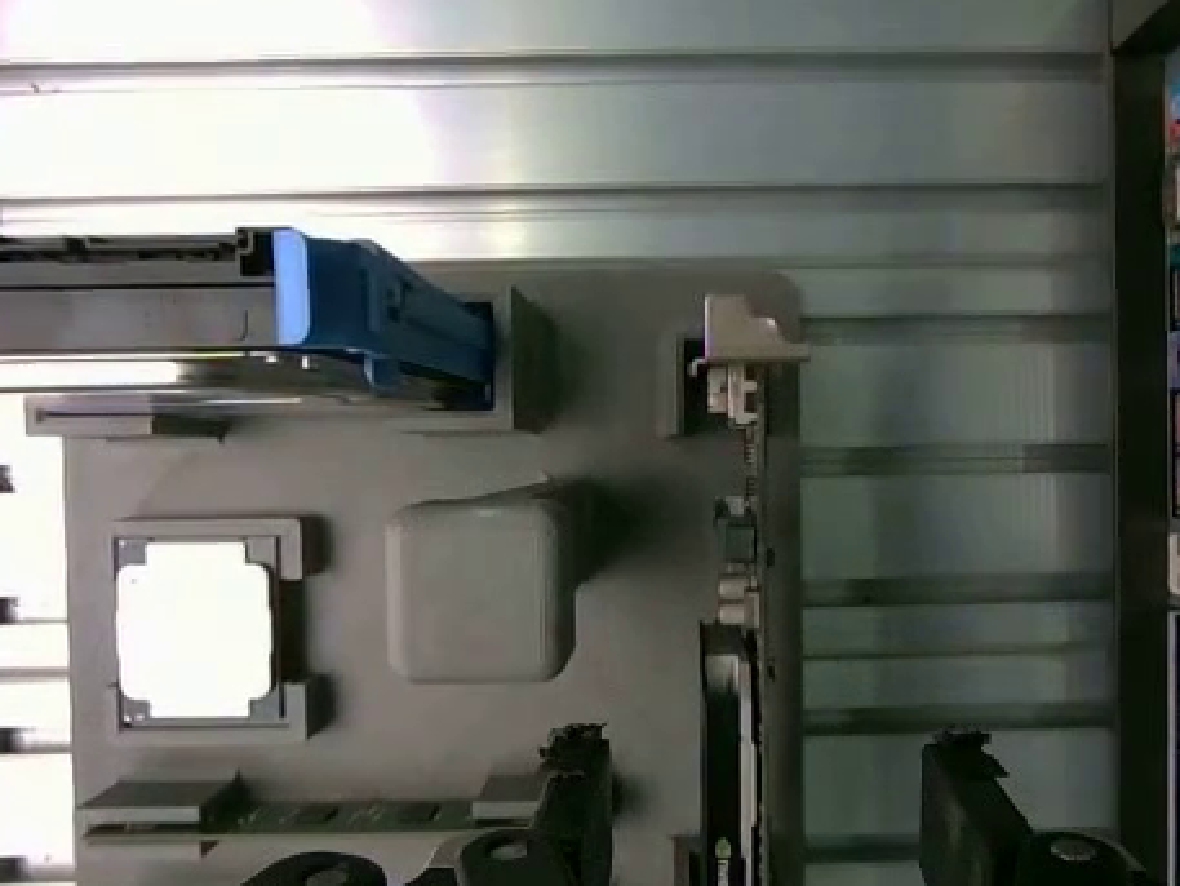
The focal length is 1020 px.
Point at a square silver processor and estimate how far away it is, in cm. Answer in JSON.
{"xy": [192, 603], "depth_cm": 28.5}
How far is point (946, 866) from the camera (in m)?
0.135
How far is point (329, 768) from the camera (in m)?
0.301
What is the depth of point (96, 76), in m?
0.304
